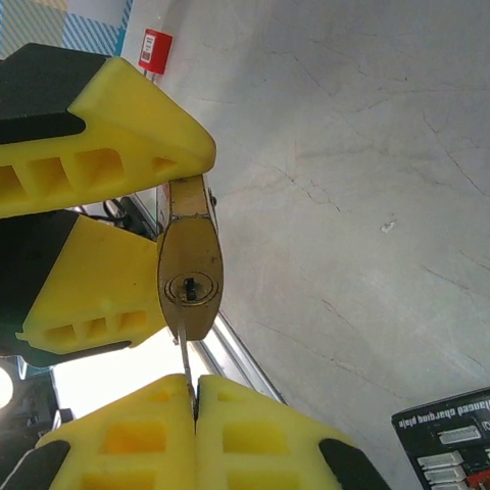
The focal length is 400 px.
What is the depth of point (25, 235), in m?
0.16
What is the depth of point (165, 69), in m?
0.49
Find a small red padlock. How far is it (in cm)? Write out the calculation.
Pixel: (156, 45)
Edge pixels: (142, 48), (168, 55)
Size in pixels = √((168 - 142)² + (55 - 48)²) = 27 px
True size ≈ 3.5 cm
Depth = focal length · true size / size in pixels = 400 · 3.5 / 27 = 51.9 cm
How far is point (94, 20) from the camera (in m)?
0.63
